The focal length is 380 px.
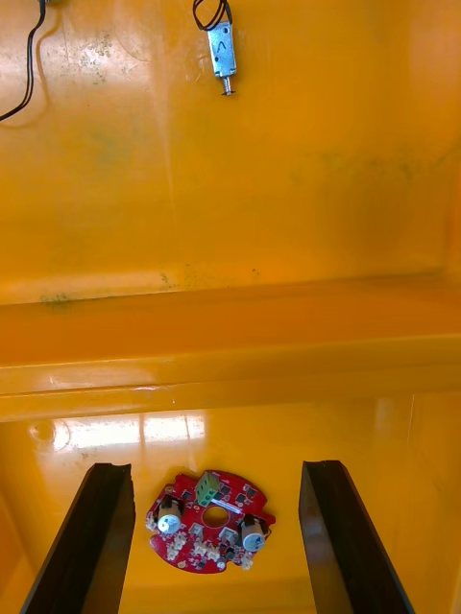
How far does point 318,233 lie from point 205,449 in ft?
0.545

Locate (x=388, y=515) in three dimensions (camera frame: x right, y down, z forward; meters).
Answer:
(0.129, 0.168, 0.288)

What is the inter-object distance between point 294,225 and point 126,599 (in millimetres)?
347

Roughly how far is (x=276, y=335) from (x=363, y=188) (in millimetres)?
95

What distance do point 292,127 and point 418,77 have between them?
0.209 ft

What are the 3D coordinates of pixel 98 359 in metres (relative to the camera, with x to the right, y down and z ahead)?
(-0.054, 0.027, 0.164)

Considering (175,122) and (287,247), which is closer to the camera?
(175,122)

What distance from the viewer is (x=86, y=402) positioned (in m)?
0.172

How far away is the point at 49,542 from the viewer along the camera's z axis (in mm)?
303

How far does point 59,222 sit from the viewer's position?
207 millimetres

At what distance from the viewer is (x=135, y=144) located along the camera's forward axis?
7.56 inches

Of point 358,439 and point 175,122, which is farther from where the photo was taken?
point 358,439

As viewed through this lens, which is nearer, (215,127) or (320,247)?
(215,127)

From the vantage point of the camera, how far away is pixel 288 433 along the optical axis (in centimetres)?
25.9

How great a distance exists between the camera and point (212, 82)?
0.595 feet

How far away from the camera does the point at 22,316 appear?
8.34 inches

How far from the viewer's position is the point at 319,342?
162 millimetres
